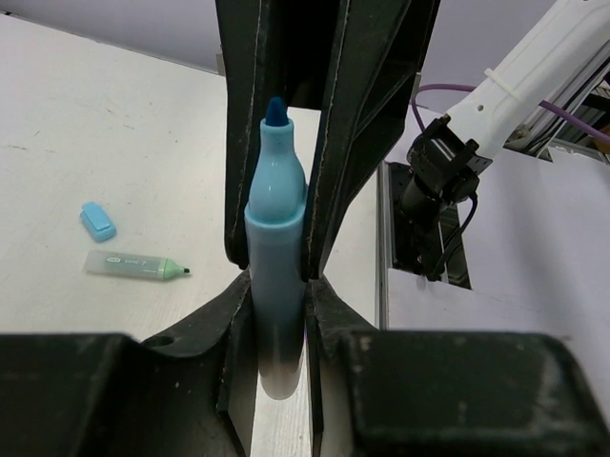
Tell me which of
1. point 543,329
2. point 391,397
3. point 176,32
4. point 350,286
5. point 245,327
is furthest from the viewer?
point 176,32

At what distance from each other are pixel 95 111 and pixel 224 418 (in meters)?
0.576

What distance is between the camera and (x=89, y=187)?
1.470 ft

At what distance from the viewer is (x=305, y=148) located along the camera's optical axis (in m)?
0.581

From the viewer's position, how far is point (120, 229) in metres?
0.422

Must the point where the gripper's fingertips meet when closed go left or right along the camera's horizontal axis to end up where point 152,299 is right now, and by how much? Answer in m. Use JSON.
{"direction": "left", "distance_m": 0.144}

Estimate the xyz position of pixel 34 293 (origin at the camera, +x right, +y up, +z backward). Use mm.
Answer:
(-255, -60, -359)

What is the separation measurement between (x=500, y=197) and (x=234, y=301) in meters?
0.635

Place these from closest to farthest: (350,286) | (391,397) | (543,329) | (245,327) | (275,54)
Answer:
(391,397)
(245,327)
(275,54)
(350,286)
(543,329)

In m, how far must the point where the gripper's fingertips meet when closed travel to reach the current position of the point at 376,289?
0.324

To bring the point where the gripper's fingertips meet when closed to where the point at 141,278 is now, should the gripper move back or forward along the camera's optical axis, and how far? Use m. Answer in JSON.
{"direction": "forward", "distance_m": 0.244}

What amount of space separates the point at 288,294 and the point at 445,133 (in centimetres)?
39.3

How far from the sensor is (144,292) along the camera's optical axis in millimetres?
385

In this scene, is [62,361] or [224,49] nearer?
[62,361]

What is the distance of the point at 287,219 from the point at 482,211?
0.585 m

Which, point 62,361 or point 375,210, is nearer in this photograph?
point 62,361

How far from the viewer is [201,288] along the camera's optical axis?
1.323 feet

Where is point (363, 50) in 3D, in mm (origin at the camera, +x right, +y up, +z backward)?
(15, 43, -87)

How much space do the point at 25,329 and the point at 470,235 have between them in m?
0.554

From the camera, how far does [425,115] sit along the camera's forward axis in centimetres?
71.1

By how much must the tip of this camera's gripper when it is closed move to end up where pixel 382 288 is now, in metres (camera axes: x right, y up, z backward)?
(0.108, -0.051, -0.305)

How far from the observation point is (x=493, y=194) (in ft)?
2.046

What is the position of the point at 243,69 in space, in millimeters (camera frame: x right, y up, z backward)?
(-14, 42, -95)

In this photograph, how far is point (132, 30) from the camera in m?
0.662

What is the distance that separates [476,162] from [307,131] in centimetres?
27.5

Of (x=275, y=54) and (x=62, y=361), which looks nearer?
(x=62, y=361)

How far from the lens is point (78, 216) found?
1.378 ft
